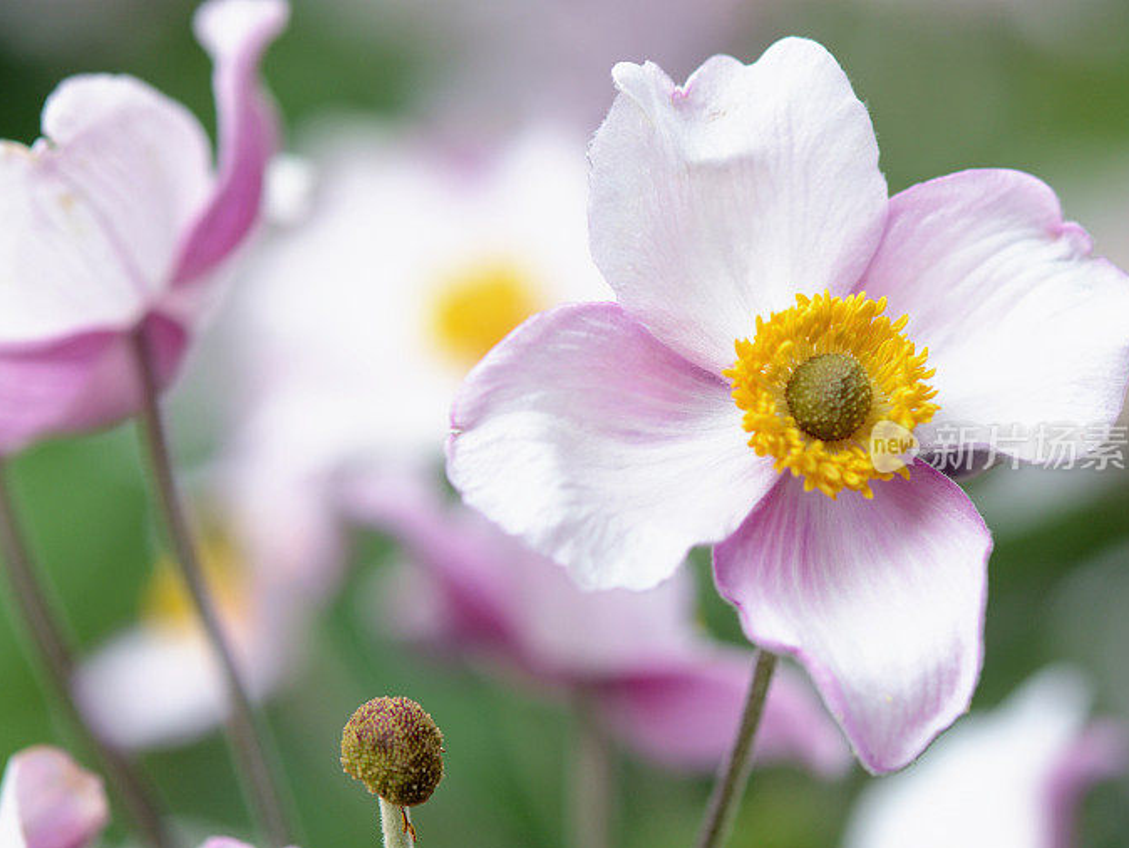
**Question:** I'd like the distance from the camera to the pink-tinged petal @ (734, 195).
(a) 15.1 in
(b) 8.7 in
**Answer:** b

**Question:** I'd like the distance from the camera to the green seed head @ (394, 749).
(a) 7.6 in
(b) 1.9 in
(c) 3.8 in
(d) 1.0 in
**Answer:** a

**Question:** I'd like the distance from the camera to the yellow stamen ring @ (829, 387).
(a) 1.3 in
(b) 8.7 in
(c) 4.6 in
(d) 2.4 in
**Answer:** b

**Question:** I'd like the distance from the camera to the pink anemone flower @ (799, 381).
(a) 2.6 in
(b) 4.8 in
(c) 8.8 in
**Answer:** c

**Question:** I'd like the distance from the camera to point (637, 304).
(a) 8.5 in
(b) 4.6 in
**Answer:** a

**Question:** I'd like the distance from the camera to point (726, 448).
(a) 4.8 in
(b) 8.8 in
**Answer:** b

